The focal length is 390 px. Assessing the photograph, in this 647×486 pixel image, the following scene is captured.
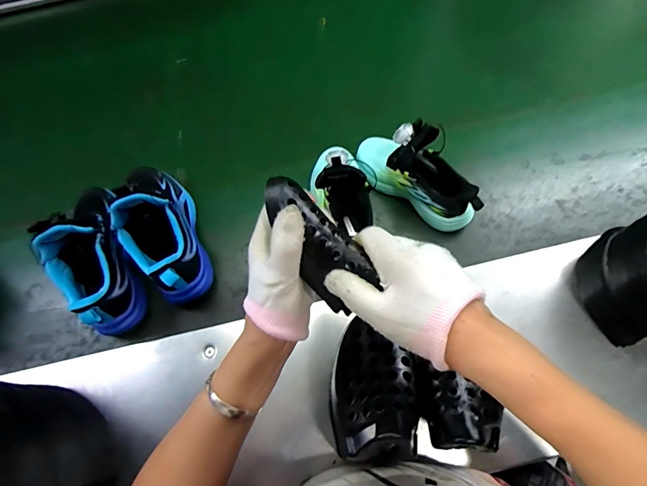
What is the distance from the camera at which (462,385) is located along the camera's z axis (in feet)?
1.177

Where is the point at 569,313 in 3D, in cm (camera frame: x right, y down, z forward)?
(31.6, 9.1, 50.6)

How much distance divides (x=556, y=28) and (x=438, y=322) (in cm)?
74.5

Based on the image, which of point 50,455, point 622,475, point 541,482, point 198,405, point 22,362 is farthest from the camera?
point 22,362

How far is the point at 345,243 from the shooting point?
0.309m

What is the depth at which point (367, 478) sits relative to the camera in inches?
15.34

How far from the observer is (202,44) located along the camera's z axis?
0.833 metres

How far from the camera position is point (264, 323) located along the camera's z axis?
0.316 m

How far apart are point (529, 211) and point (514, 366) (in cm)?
39.6

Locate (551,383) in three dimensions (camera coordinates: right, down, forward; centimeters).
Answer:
(14.4, 8.9, 24.9)

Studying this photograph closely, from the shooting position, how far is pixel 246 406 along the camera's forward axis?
13.59 inches

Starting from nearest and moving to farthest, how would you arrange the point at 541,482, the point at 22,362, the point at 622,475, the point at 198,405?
the point at 622,475, the point at 198,405, the point at 541,482, the point at 22,362

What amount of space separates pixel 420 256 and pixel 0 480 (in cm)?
40.3

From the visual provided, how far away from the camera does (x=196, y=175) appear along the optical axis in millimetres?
712

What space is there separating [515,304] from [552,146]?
0.933ft

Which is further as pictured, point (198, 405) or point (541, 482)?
point (541, 482)

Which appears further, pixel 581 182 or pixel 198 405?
pixel 581 182

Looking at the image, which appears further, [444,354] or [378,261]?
[378,261]

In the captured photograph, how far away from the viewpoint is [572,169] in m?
0.606

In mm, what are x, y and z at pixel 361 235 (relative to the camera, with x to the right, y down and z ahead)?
(30, -6, 311)

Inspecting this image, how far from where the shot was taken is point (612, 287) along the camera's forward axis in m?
0.464

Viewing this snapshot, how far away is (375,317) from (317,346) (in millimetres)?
343

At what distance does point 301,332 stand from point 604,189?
0.528 m
